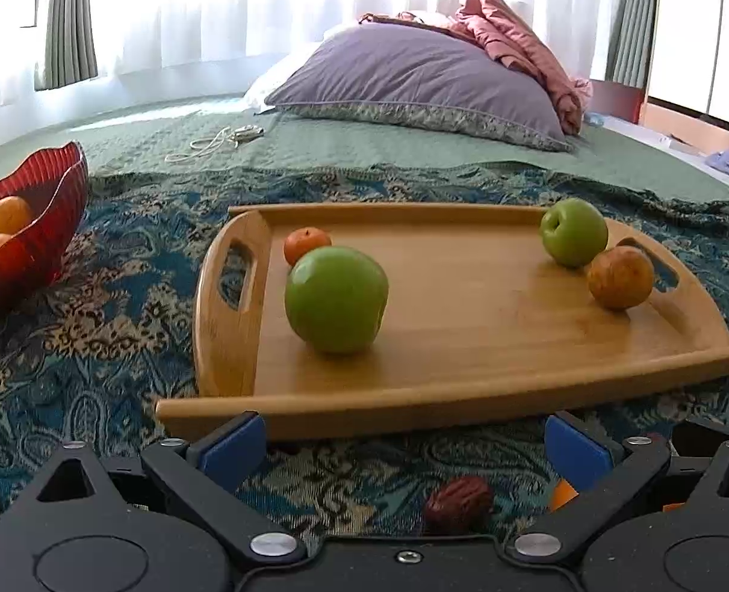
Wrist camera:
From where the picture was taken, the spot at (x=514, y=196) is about fifty centimetres away.
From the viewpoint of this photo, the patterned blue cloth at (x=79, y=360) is twenty-four centimetres away.
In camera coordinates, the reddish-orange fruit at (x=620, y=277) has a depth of twenty-seven centimetres.
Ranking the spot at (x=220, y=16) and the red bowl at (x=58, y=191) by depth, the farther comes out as the spot at (x=220, y=16).
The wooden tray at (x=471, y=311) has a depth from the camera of twenty-nine centimetres.
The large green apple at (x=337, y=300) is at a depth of twenty-two centimetres.
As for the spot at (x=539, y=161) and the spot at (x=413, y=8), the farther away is the spot at (x=413, y=8).
